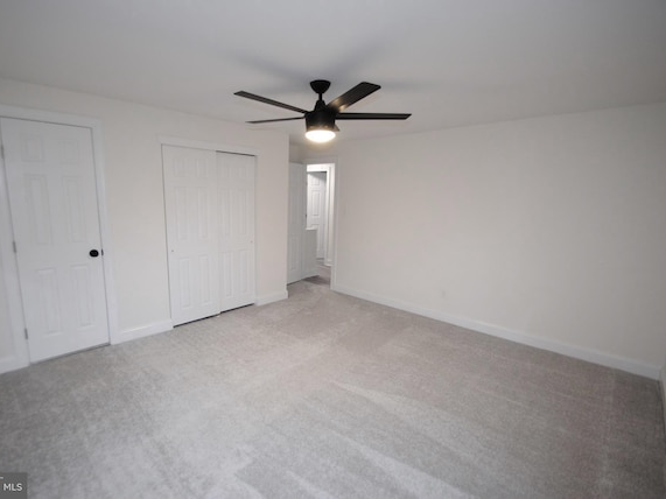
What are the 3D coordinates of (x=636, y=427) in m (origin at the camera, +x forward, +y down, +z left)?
(2.38, 1.28, -2.17)

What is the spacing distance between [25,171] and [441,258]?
440 cm

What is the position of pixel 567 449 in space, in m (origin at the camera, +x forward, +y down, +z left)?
(2.14, 1.30, -1.52)

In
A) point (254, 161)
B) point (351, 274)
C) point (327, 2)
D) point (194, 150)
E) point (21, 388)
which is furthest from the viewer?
point (351, 274)

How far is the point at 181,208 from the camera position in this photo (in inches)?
141

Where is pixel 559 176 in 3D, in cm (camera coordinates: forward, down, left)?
(333, -74, -228)

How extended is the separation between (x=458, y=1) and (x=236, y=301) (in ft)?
12.8

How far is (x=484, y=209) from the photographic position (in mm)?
3827

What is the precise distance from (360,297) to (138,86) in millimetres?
3878

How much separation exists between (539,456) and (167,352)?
3146mm

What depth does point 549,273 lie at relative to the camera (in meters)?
3.47

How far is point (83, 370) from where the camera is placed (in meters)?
2.74

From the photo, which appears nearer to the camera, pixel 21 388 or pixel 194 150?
pixel 21 388

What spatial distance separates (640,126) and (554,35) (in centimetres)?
202

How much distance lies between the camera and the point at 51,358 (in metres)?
2.87

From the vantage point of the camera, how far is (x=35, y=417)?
214 cm

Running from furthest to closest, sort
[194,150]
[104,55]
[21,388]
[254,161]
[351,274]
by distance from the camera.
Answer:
[351,274] > [254,161] > [194,150] > [21,388] > [104,55]

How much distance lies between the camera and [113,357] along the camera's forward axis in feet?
9.76

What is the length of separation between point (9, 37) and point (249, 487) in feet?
9.29

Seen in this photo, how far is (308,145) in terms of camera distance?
208 inches

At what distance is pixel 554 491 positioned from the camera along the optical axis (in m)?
1.82

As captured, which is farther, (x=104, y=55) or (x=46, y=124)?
(x=46, y=124)

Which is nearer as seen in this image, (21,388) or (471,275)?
(21,388)
